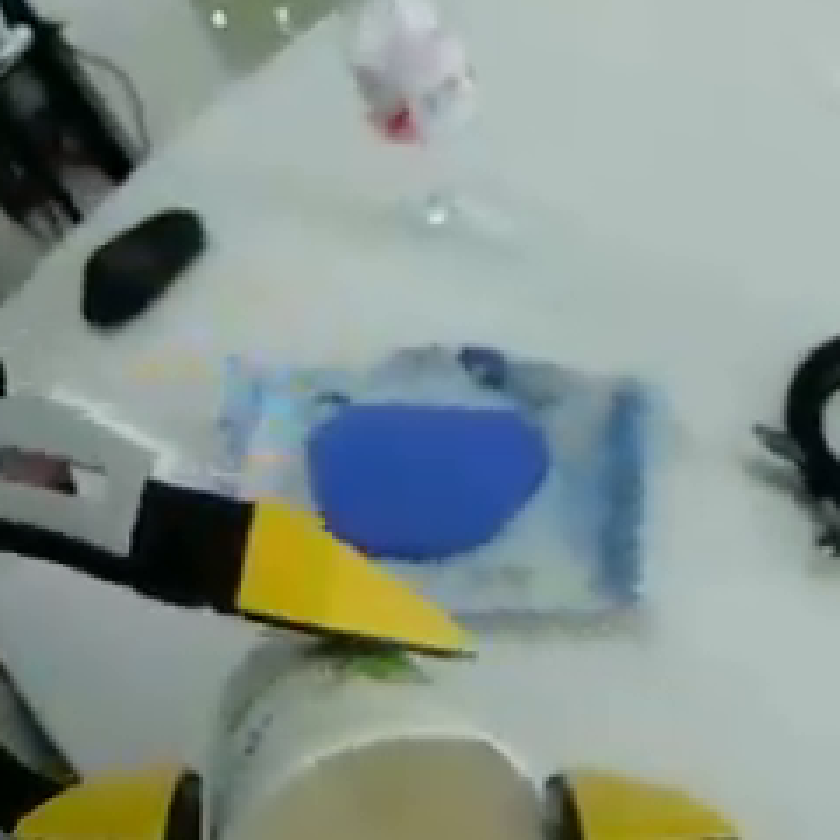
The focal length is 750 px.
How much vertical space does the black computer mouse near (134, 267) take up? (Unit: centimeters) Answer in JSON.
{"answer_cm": 2.9}

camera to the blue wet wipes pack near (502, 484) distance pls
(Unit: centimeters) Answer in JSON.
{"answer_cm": 30.3}

